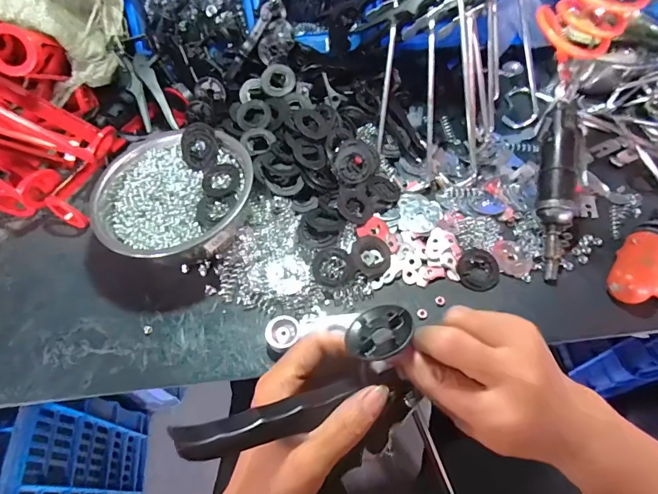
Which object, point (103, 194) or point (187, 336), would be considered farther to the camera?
point (103, 194)

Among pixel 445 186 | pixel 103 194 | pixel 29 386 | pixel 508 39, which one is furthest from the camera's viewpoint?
pixel 508 39

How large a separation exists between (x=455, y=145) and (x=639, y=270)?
0.280 m

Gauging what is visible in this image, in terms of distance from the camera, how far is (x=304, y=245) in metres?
0.468

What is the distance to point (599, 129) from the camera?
0.597 metres

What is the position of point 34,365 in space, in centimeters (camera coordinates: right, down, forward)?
(-31.3, 12.6, 42.0)

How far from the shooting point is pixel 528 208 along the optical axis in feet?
1.638

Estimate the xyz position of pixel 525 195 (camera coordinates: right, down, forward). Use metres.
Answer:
(0.254, -0.067, 0.511)

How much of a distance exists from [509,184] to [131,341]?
50.4 cm

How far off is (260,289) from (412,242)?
0.634 feet

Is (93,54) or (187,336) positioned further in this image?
(93,54)

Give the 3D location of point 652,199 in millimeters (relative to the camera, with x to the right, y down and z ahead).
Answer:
(420, -62, 513)

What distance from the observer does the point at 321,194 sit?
0.501 m

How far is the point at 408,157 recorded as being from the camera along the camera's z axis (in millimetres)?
554

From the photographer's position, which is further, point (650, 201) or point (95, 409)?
point (95, 409)

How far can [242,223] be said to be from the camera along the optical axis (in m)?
0.491

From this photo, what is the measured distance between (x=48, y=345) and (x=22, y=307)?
75 mm

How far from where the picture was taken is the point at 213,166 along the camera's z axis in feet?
1.611

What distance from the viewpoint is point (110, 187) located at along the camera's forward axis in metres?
0.494

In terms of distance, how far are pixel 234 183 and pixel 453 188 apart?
0.928 ft

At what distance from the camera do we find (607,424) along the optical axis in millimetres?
260

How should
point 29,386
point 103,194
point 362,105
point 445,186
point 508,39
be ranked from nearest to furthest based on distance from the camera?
point 29,386, point 103,194, point 445,186, point 362,105, point 508,39

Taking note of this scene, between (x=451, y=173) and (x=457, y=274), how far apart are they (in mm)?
160
